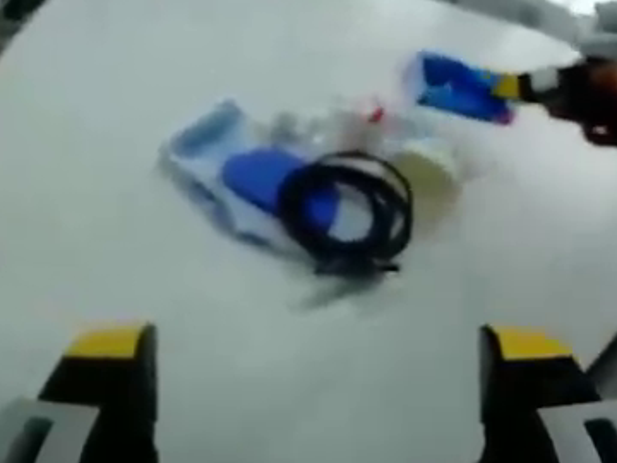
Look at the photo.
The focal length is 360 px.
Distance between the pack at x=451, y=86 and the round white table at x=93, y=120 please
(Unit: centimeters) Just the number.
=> 39.1
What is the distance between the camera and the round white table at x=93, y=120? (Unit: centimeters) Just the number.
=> 33.0
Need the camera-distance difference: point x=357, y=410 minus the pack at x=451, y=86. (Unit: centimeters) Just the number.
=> -13.6
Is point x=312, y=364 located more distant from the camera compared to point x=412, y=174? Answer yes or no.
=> No.
